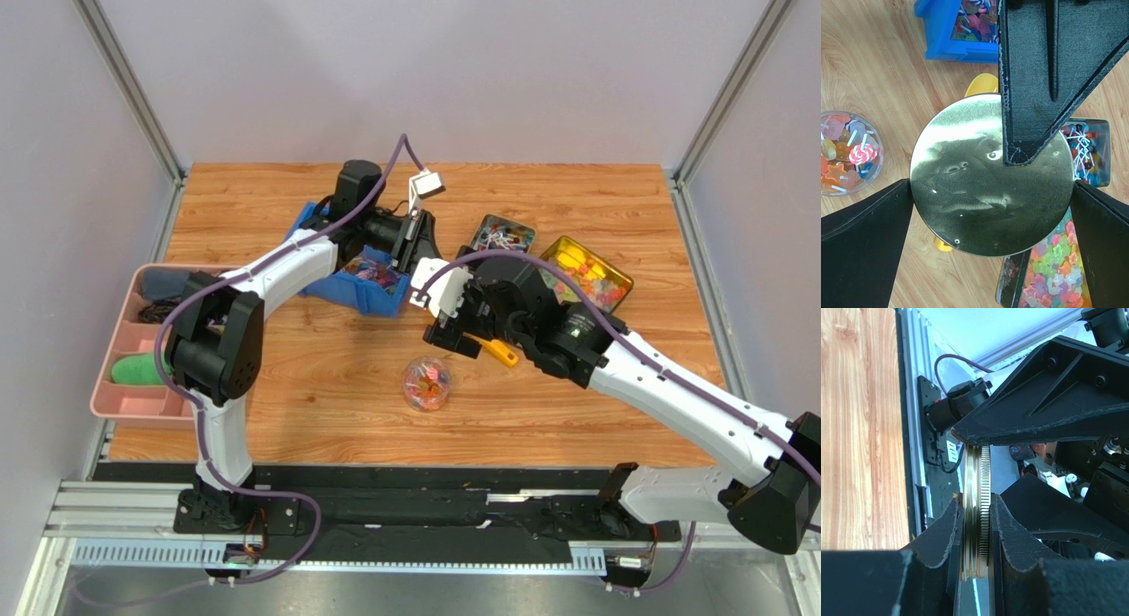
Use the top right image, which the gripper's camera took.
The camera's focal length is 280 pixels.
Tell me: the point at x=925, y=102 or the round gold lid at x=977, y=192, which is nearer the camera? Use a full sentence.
Of the point at x=925, y=102 and the round gold lid at x=977, y=192, nearest the camera position is the round gold lid at x=977, y=192.
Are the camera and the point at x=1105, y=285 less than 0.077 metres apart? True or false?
False
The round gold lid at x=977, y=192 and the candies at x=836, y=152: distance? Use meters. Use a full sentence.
The distance separating the round gold lid at x=977, y=192 and the candies at x=836, y=152 is roughly 0.203 metres.
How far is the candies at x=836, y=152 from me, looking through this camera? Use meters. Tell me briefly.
The camera depth at the candies at x=836, y=152 is 0.281 metres.
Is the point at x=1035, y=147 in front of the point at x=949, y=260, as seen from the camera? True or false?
True
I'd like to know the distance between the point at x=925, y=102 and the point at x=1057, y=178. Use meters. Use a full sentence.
The distance separating the point at x=925, y=102 and the point at x=1057, y=178 is roughly 0.266 metres.
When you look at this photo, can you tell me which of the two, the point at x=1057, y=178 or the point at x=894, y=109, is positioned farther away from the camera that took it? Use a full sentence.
Comparing the point at x=1057, y=178 with the point at x=894, y=109, the object at greater depth is the point at x=894, y=109.
